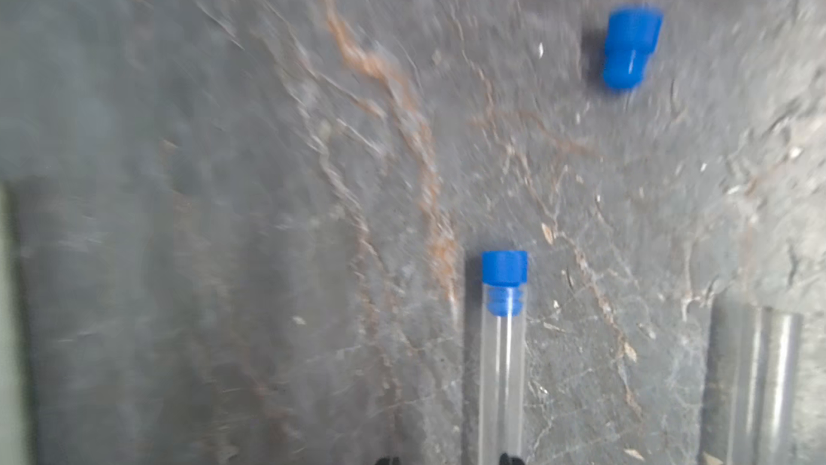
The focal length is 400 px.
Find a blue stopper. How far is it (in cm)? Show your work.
Pixel: (634, 21)
Edges: (605, 44), (654, 52)
Apparent span = √((654 - 605)² + (52 - 44)²) = 50 px
Physical span ≈ 1.5 cm
Distance from the camera = focal length × physical span / apparent span = 400 × 1.5 / 50 = 12.0 cm
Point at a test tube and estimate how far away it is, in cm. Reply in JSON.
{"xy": [503, 263], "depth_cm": 13.7}
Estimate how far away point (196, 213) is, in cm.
17.2
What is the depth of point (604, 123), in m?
0.138
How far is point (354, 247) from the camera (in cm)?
15.7
